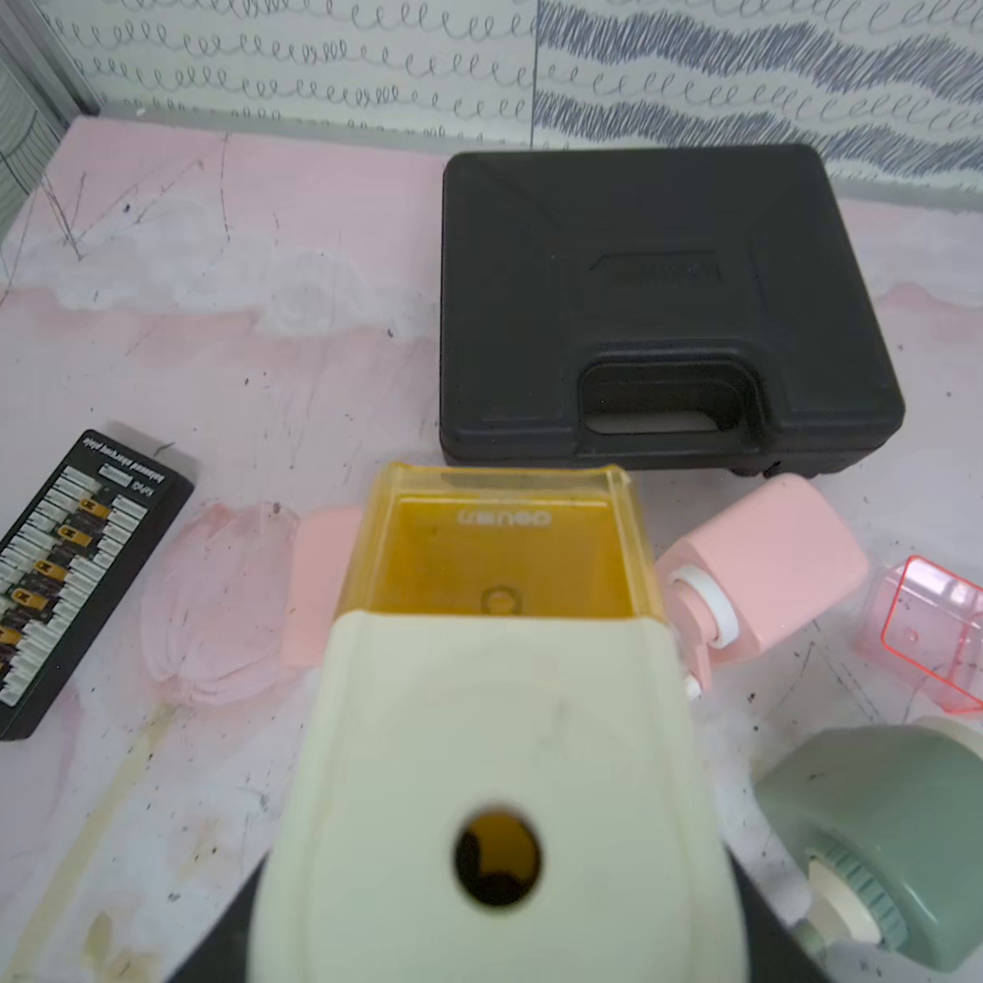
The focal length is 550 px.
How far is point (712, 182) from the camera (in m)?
0.320
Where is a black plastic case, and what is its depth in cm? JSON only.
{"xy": [656, 298], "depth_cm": 29.1}
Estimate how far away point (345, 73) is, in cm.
42.1
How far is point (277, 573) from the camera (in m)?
0.307
